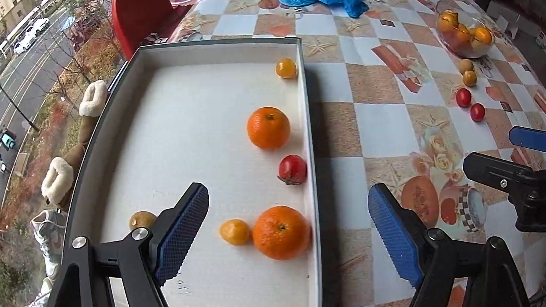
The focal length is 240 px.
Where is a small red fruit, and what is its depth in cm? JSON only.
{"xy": [477, 111], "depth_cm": 22.1}
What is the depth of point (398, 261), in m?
0.070
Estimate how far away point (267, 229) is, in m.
0.141
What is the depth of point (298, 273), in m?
0.148
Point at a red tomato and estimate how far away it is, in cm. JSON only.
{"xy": [293, 167], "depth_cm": 18.0}
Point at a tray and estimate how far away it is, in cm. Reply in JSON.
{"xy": [180, 106], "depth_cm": 23.9}
